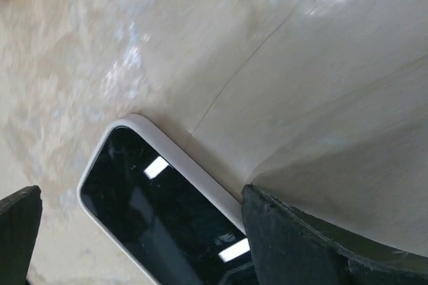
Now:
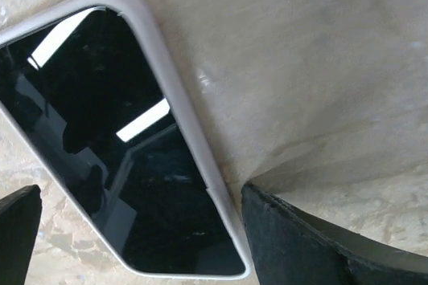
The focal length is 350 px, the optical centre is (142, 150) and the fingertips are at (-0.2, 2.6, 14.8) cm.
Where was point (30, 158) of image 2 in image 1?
[108, 270]
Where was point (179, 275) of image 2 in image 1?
out of view
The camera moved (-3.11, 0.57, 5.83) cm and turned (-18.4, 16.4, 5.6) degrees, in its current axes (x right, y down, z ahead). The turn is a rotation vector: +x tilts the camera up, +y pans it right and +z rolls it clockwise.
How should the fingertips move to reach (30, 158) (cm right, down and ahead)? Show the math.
Match in image 1: (108, 270)
Lens distortion: small
Corrected for the turn = (108, 270) rotated by (18.4, -16.4, -5.6) degrees = (12, 164)
Disparity in x = 12 - 30 = -18 px
Pixels from centre = 12 - 142 = -130 px
Depth = (focal length · move right - pixels from centre · move ahead) / disparity = (350 · (-3.11) - (-130) · 5.83) / (-18) = (-1088.5 - (-757.9)) / (-18) = -330.6 / (-18) = 18.4 cm
Right of the camera = (x - centre x) · depth / focal length = (30 - 142) · 18.4 / 350 = -5.9 cm
Down from the camera = (y - centre y) · depth / focal length = (158 - 150) · 18.4 / 350 = 0.4 cm
From the fingertips = (right, down, depth) - fingertips = (-5.9, 0.4, 18.4) - (-0.2, 2.6, 14.8) = (-5.7, -2.2, 3.6) cm
Between the fingers? no
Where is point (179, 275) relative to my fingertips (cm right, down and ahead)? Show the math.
Match in image 1: out of view, so can't triangulate
Depth by eye ≈ 19.4 cm
Right of the camera = (x - centre x) · depth / focal length = (179 - 142) · 19.4 / 350 = 2.1 cm
Down from the camera = (y - centre y) · depth / focal length = (275 - 150) · 19.4 / 350 = 6.9 cm
From the fingertips = (right, down, depth) - fingertips = (2.1, 6.9, 19.4) - (-0.2, 2.6, 14.8) = (2.3, 4.3, 4.6) cm
Between the fingers? no
